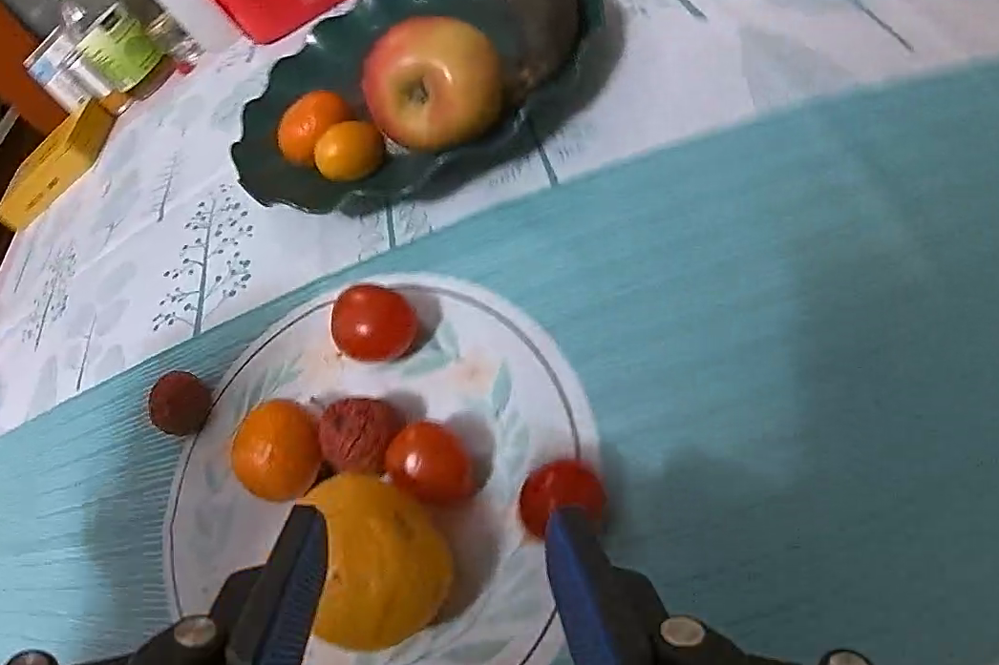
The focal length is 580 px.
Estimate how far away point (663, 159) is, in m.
0.225
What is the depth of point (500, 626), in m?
0.175
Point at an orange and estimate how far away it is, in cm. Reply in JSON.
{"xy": [277, 458], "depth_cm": 20.8}
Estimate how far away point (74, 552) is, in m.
0.288
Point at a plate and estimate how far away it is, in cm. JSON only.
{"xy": [483, 371], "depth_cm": 22.0}
